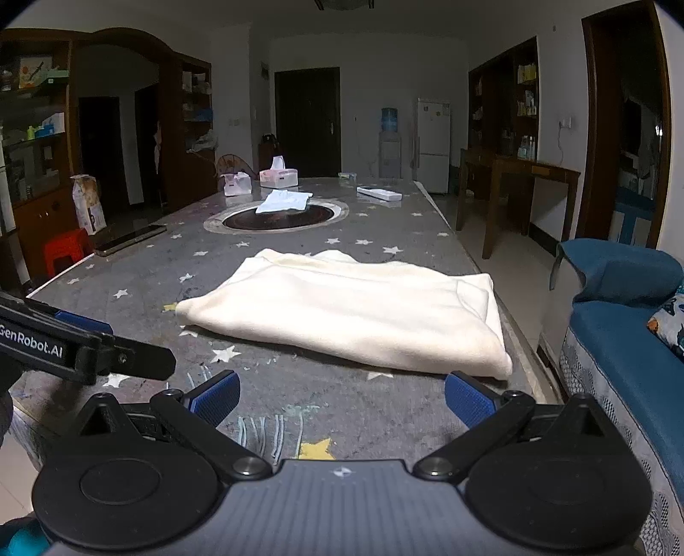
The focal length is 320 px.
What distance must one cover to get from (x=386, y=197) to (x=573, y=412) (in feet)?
2.441

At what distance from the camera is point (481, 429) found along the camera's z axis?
0.068 meters

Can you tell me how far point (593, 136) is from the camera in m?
1.510

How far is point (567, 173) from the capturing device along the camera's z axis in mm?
1802

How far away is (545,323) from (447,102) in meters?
4.035

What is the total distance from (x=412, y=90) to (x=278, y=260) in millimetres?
4994

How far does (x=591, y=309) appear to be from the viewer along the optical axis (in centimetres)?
83.2

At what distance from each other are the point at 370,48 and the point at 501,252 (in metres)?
3.856

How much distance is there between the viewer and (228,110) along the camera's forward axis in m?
3.681

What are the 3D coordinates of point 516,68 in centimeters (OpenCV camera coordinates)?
(191.9, -249.8, 241.4)

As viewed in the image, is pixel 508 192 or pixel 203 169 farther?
pixel 203 169

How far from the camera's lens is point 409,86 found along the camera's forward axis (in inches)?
159.54

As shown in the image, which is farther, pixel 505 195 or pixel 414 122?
pixel 414 122

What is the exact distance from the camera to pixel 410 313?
24.9cm

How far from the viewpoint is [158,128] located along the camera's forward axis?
311.6cm

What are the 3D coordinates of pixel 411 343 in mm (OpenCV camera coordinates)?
(47, 32, 211)

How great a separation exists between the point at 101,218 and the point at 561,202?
3.637 metres

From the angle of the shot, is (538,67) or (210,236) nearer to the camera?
(210,236)

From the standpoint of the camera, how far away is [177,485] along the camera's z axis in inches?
1.75

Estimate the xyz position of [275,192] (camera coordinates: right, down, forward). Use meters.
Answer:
(-0.176, -0.274, 0.800)

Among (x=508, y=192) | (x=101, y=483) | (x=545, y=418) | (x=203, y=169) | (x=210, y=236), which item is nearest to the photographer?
(x=101, y=483)

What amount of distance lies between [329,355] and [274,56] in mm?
5451

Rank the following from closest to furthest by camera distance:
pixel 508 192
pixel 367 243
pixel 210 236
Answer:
pixel 367 243 < pixel 210 236 < pixel 508 192
